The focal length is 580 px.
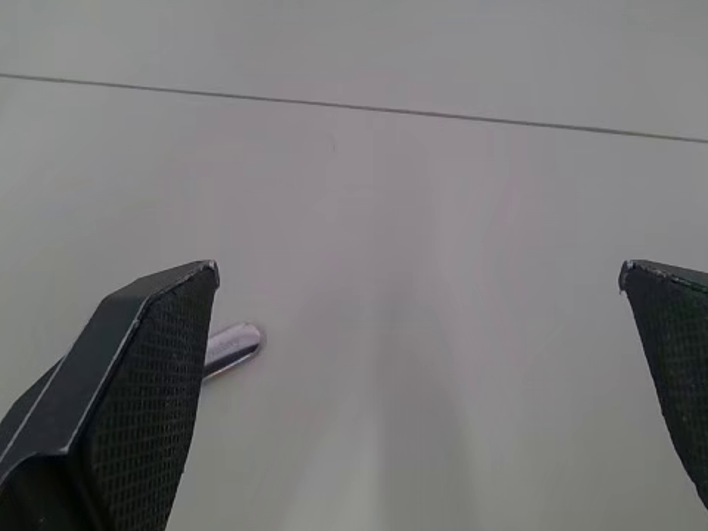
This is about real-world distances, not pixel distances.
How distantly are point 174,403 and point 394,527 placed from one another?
8.7 cm

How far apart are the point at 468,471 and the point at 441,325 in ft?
0.148

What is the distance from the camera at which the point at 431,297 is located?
0.188 meters

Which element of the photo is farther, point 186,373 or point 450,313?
point 450,313

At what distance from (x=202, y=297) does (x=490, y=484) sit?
9.5 centimetres

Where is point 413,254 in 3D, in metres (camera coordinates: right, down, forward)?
(0.020, -0.004, 0.201)

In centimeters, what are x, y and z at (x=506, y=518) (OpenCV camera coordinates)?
(3.7, 6.1, 14.3)

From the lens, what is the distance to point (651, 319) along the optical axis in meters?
0.096

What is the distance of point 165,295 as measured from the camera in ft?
0.259

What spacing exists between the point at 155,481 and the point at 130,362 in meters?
0.017

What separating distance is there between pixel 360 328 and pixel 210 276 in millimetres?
89

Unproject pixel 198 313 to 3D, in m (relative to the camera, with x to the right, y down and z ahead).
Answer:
(-0.025, 0.008, 0.091)

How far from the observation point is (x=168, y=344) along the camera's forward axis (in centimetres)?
7.8

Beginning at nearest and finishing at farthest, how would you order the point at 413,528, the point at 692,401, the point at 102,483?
1. the point at 102,483
2. the point at 692,401
3. the point at 413,528

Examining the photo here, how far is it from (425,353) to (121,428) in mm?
122

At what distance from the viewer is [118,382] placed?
0.063m

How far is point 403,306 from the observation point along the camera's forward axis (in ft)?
0.612

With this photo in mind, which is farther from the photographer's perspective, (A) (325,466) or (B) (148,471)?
(A) (325,466)

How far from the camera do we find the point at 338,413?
164mm

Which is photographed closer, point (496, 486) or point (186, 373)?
point (186, 373)

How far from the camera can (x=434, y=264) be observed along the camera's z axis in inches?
7.77

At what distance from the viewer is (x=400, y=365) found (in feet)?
0.569

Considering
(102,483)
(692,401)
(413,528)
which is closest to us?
(102,483)
